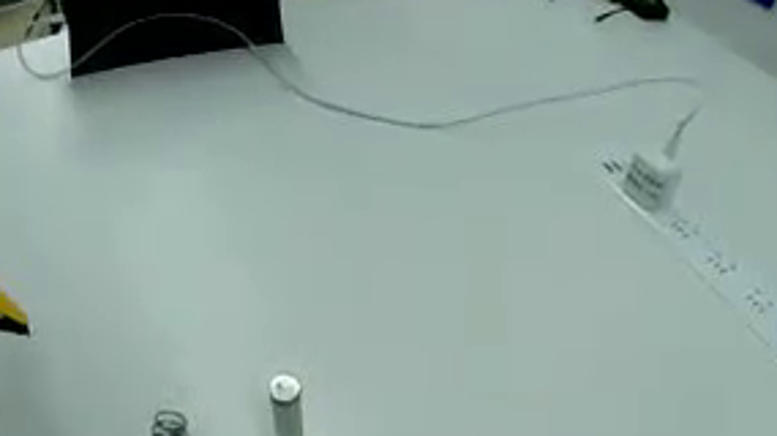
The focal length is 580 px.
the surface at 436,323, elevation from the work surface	0.000 meters.
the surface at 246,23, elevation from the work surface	0.022 meters.
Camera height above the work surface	0.234 meters.
